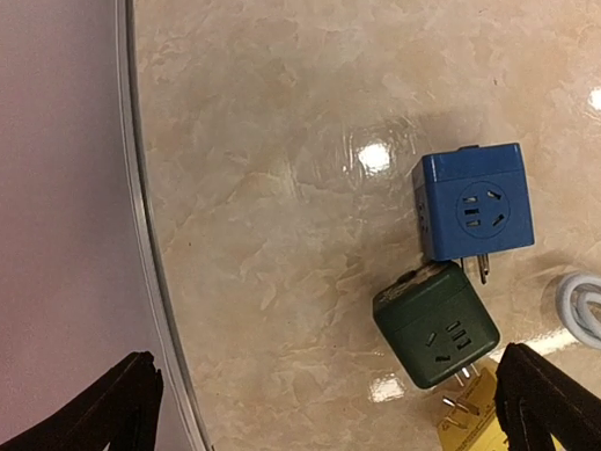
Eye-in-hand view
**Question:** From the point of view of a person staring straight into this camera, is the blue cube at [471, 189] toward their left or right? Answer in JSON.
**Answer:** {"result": "left"}

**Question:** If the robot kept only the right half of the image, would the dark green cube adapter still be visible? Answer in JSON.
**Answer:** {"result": "yes"}

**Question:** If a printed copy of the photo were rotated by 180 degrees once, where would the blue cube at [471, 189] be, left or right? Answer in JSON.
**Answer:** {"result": "left"}

